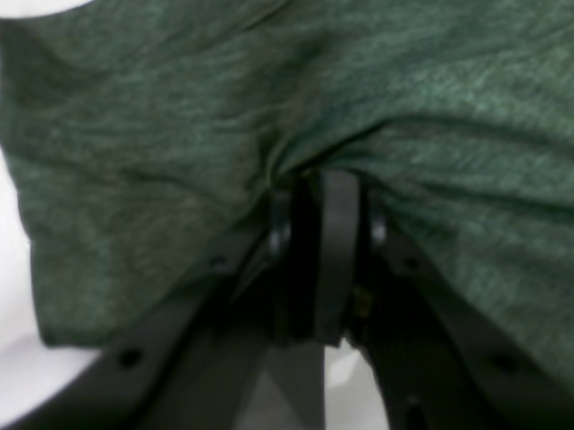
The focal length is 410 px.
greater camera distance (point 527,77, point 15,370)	point 527,77
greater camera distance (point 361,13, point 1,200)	point 361,13
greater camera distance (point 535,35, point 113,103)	point 535,35
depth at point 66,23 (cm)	10.8
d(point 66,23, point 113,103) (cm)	2.1
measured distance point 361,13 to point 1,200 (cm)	11.4
